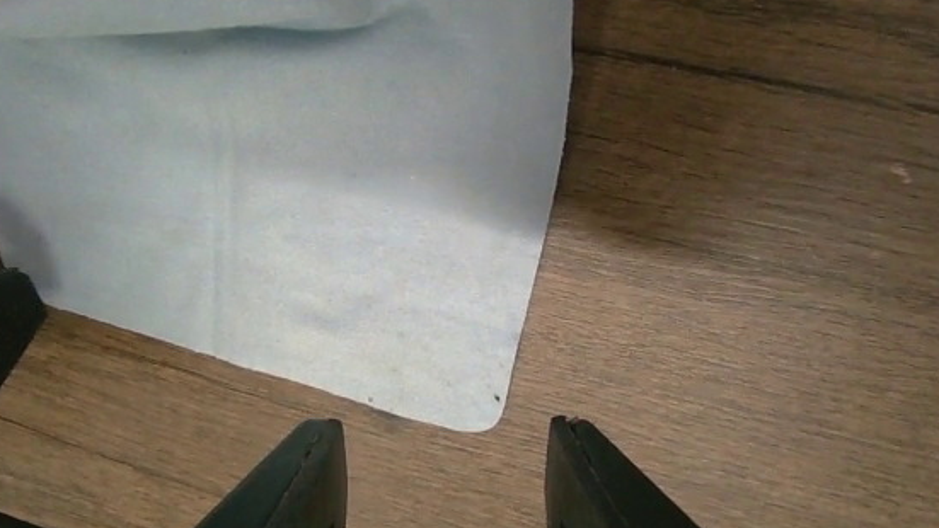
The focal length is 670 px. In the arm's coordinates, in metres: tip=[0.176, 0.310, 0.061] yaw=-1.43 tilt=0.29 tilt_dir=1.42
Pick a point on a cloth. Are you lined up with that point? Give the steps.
Cloth: pixel (273, 99)
Where the gripper would land: (509, 308)
Offset right in the picture ≈ -0.049 m
Offset up in the picture ≈ 0.041 m
Picture right, in the arm's axes = (cos(yaw), sin(yaw)) = (cos(-1.43), sin(-1.43)) = (0.140, -0.990)
Picture up, in the arm's axes = (-sin(yaw), cos(yaw)) = (0.990, 0.140)
Move = offset right × picture right + offset up × picture up = -0.049 × (0.140, -0.990) + 0.041 × (0.990, 0.140) = (0.034, 0.054) m
New position = tip + move = (0.176, 0.310) + (0.034, 0.054) = (0.210, 0.364) m
Length of the move = √(0.034² + 0.054²) = 0.064 m
Lined up (within 0.02 m)? 0.064 ≥ 0.02, so no
